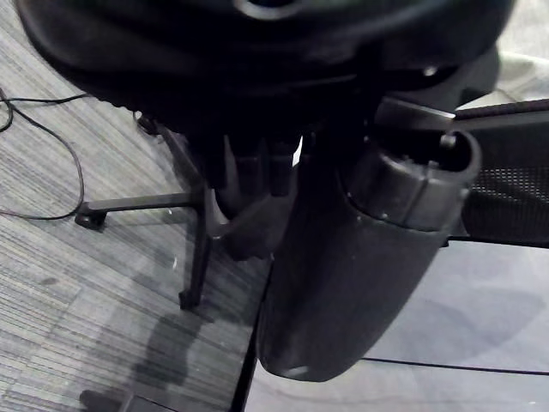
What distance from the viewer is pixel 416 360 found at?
611 mm

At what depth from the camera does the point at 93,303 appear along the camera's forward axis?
58.9 centimetres

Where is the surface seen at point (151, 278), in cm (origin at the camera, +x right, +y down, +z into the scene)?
(-36.3, 16.8, 70.3)

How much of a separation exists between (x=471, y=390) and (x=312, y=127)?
2.294ft

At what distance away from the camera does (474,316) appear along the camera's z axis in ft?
1.982

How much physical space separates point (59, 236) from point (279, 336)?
2.185 ft

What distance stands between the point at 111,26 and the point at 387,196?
2.31 inches

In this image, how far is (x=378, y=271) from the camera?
0.070 m

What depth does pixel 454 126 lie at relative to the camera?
20.4 cm

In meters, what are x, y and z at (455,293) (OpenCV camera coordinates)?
(0.417, 0.192, 0.655)

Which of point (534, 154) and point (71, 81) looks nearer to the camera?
point (71, 81)

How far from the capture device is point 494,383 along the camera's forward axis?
51.6 cm

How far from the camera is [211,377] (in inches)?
30.94

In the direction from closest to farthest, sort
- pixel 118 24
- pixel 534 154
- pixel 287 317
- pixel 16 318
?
1. pixel 118 24
2. pixel 287 317
3. pixel 534 154
4. pixel 16 318

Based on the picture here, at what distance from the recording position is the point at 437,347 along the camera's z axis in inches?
23.91

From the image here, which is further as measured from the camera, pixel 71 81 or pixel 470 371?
pixel 470 371

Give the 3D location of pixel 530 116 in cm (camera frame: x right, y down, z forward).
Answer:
(16.5, -6.7, 17.8)

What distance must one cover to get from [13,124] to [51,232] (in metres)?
0.231

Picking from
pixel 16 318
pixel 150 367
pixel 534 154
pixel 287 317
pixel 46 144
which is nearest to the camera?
pixel 287 317

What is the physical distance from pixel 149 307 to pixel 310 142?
759mm

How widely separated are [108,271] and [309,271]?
70.4cm

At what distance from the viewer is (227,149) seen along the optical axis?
0.334 feet

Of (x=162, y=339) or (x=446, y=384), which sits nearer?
(x=446, y=384)
